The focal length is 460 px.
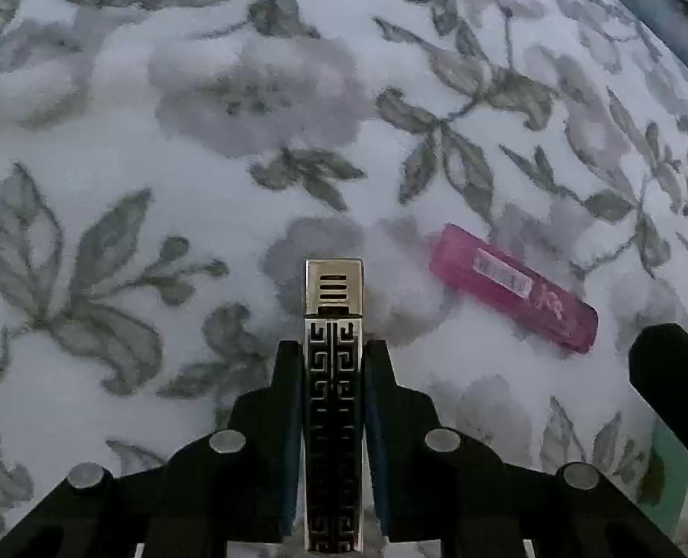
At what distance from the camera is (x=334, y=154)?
6.12 inches

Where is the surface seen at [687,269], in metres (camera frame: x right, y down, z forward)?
(0.206, 0.000, 0.219)

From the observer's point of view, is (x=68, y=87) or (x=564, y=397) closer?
(x=68, y=87)

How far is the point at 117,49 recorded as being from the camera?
0.127 metres

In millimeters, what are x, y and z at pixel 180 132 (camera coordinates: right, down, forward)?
(-54, -48, 138)

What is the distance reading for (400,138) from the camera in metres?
0.165

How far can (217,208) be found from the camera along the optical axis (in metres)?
0.138

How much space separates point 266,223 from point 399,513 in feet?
0.327

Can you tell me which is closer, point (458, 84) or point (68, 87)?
point (68, 87)

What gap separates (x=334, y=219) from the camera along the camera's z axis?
0.151 meters

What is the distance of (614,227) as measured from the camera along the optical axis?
19.8 cm

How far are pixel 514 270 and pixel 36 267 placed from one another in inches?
6.32

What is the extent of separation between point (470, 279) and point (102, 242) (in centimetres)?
12.0

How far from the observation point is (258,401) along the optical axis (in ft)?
0.302

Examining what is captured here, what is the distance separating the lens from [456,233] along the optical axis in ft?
0.510

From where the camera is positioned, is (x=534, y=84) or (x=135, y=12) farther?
(x=534, y=84)

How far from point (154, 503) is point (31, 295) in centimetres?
8.3

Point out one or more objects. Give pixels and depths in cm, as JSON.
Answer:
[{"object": "pink lighter", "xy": [515, 285], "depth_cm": 15.8}]
